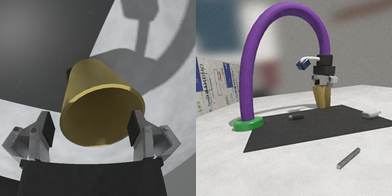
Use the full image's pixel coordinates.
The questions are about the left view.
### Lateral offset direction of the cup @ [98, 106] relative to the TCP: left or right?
right

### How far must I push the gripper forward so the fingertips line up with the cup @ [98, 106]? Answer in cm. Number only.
5.1

